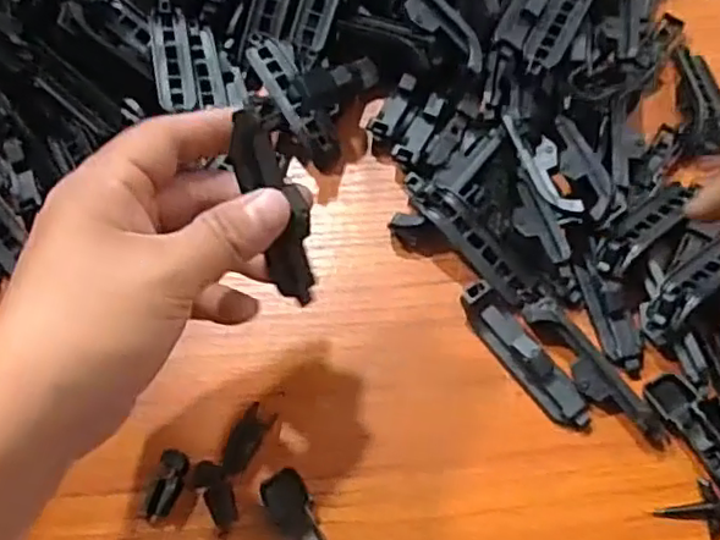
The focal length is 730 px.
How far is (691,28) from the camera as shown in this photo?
398mm

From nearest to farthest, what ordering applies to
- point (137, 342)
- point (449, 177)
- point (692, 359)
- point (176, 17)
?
1. point (137, 342)
2. point (692, 359)
3. point (449, 177)
4. point (176, 17)

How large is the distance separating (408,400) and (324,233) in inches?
3.56

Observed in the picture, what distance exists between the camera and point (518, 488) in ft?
1.009

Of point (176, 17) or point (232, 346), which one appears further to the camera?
point (176, 17)

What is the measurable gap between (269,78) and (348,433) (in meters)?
0.180

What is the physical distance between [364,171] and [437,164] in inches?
1.71

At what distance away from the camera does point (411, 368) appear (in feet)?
1.084

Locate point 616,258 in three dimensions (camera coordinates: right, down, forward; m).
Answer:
(0.113, -0.005, 0.322)

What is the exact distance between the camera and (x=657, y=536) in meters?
0.297

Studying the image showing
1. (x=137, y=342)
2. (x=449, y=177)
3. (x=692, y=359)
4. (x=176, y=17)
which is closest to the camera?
(x=137, y=342)

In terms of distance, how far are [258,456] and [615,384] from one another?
0.155 metres

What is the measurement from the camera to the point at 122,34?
38.4cm

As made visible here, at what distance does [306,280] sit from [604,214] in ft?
0.441

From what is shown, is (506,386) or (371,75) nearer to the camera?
(506,386)

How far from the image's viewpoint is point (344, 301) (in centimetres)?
34.4

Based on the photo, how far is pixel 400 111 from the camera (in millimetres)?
378

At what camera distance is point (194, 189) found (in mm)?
261

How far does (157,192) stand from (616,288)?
0.199 metres

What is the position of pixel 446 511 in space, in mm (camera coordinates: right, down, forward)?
(36, 101, 306)

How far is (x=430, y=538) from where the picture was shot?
30.2 centimetres

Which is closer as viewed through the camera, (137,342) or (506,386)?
(137,342)

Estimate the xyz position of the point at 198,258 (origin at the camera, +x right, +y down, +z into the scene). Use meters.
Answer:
(-0.050, -0.004, 0.228)
